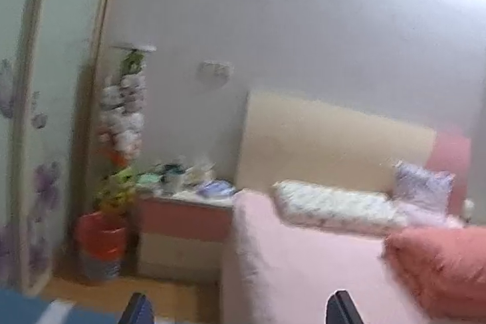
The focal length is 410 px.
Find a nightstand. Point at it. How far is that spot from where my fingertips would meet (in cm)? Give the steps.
Where the fingertips would meet: pixel (241, 309), depth ≈ 13.1 cm
Nightstand: pixel (185, 229), depth ≈ 201.9 cm
Forward = object depth − fingertip depth = 201.9 − 13.1 = 188.8 cm
Right of the fingertips ≈ -28.1 cm
Down from the fingertips ≈ 9.6 cm
Straight-line distance = √(forward² + right² + down²) = √(188.8² + (-28.1)² + 9.6²) = 191.1 cm
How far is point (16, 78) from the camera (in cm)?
125.6
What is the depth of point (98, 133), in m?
2.087
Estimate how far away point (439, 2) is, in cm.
212.9
